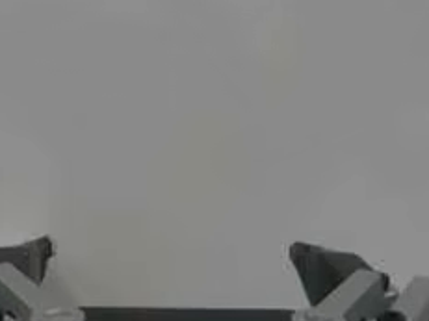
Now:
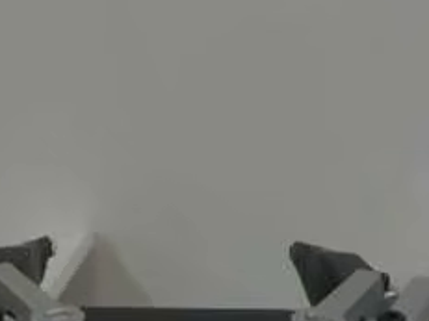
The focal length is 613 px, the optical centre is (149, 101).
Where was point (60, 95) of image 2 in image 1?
[14, 114]
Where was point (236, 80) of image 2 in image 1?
[189, 113]
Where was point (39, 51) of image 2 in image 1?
out of view
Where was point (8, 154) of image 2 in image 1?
out of view
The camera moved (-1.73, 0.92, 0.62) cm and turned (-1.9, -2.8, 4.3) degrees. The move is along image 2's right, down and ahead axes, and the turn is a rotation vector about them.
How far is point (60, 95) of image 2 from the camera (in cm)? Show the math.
Match in image 1: (14, 114)
Lens distortion: small
Corrected for the turn = (14, 114) rotated by (1.9, 2.8, -4.3) degrees = (46, 103)
Parallax in x = 46 - 60 = -14 px
Pixels from centre = 46 - 149 = -103 px
Depth = (focal length * move right - pixels from centre * move ahead) / parallax = (613 * (-1.73) - (-103) * 0.62) / (-14) = (-1060.49 - (-63.86)) / (-14) = -996.63 / (-14) = 71.2 cm
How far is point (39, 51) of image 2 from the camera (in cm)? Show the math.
Match in image 1: out of view, so can't triangulate
Estimated depth ≈ 71.4 cm
